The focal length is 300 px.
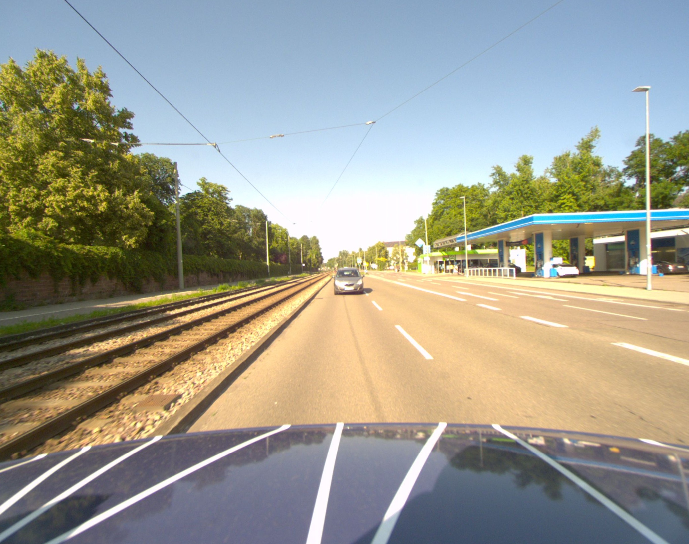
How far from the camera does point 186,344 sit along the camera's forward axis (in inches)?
296

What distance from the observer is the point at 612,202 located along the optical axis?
46.1 m

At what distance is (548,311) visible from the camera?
1057cm

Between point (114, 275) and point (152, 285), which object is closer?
point (114, 275)

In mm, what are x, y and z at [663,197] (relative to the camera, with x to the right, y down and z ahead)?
(42071, -9819, 40600)

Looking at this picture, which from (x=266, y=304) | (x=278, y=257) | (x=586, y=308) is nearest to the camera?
(x=586, y=308)

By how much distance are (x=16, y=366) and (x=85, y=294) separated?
13372 millimetres

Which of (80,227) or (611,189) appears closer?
(80,227)

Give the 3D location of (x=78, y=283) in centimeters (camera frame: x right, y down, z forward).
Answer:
(-1402, 63, 1573)

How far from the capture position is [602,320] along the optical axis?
899 cm

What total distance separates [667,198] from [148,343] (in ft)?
192

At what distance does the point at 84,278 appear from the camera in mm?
15945

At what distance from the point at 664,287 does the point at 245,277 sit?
4174cm

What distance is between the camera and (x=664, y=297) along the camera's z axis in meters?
13.7

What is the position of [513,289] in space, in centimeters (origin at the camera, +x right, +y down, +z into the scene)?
(1131, 121, 2056)

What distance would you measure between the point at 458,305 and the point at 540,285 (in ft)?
44.7

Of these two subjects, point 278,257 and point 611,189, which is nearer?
point 611,189

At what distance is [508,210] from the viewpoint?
56.6 metres

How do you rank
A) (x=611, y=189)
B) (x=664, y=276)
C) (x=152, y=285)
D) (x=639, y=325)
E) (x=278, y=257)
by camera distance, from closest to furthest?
(x=639, y=325) → (x=152, y=285) → (x=664, y=276) → (x=611, y=189) → (x=278, y=257)

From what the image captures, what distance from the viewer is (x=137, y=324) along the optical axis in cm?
1067

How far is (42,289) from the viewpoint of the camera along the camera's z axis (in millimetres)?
13863

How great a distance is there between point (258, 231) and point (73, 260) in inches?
2228

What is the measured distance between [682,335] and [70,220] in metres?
28.0
